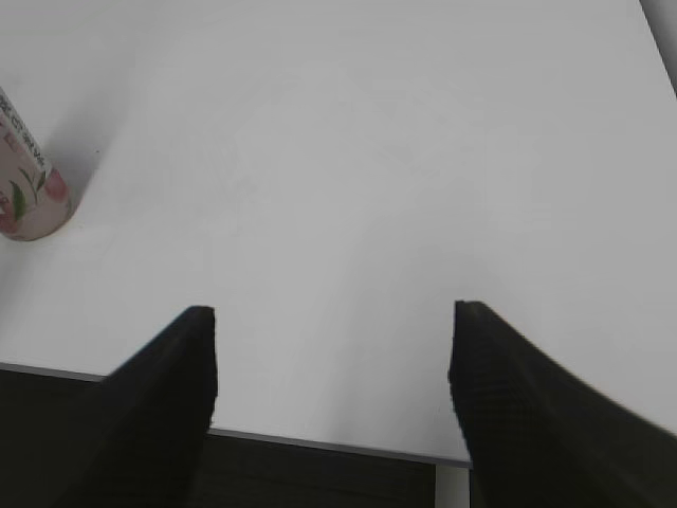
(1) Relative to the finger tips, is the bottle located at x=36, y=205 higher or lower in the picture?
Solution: higher
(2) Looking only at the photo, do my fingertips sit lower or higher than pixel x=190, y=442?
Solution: higher
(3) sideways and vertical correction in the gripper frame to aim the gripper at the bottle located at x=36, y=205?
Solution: left 22.4 centimeters; down 7.2 centimeters
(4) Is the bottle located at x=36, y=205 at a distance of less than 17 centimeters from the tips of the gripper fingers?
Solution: no
